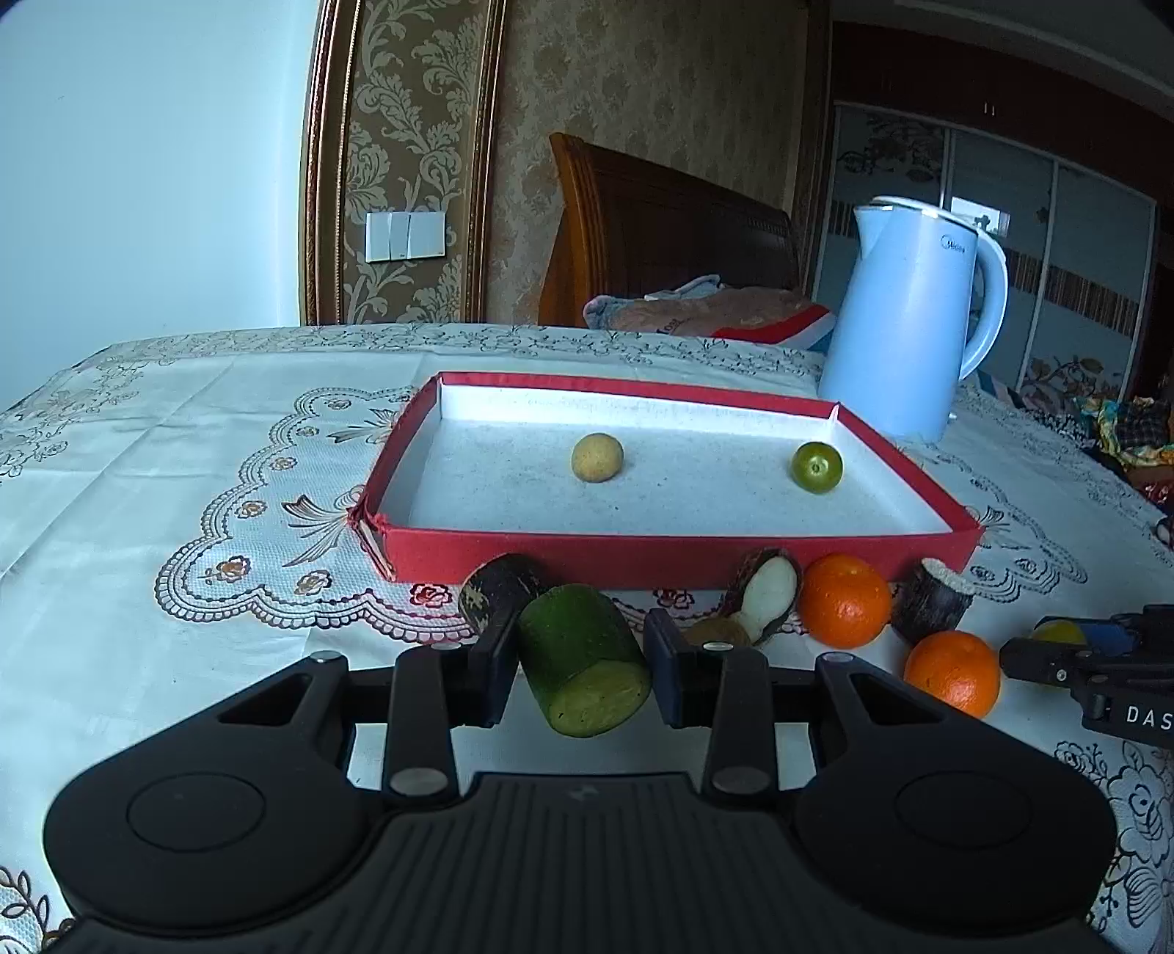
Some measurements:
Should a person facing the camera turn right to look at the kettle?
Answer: No
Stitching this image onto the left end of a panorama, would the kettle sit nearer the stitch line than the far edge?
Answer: Yes
